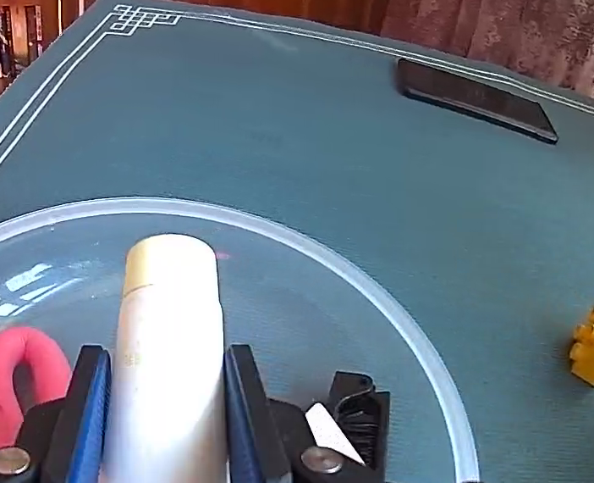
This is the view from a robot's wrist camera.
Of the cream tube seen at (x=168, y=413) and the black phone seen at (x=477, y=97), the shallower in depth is the cream tube.
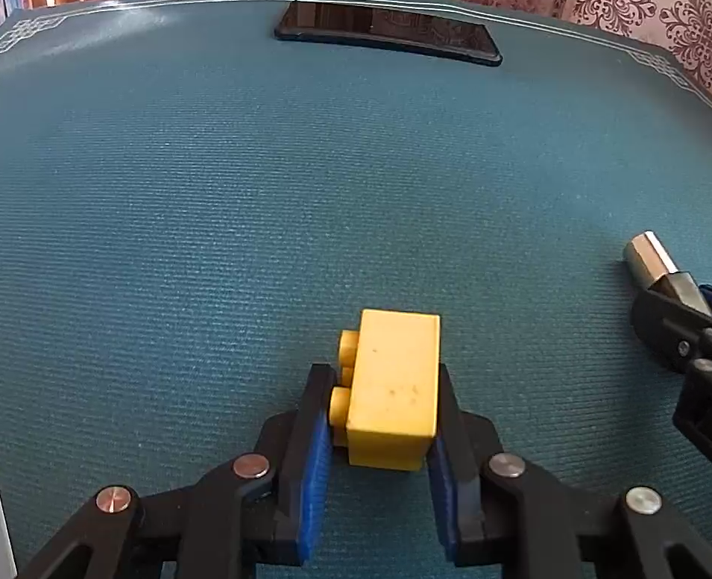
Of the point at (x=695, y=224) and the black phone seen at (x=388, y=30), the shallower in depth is the point at (x=695, y=224).
